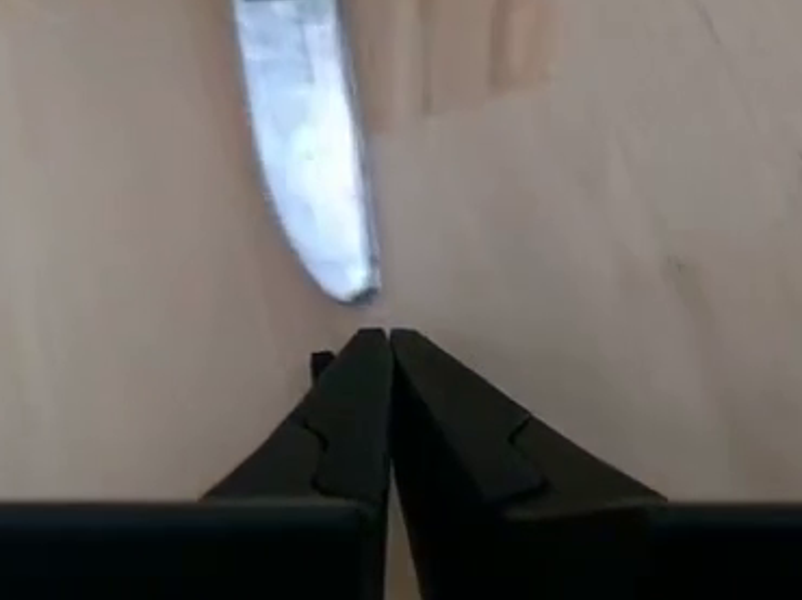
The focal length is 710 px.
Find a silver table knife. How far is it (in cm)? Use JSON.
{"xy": [300, 118], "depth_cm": 11.3}
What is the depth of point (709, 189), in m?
0.10
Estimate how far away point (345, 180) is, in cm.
11.0
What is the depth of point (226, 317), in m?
0.11
